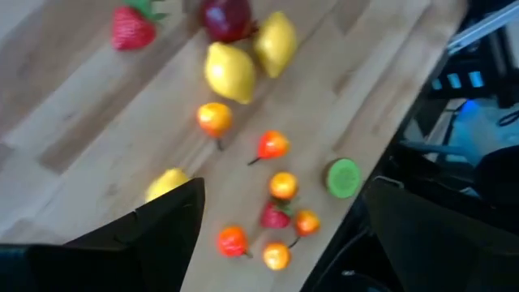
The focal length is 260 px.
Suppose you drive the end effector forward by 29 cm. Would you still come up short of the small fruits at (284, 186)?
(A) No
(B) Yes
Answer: A
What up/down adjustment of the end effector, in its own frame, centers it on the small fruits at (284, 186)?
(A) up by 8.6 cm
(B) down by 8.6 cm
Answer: B
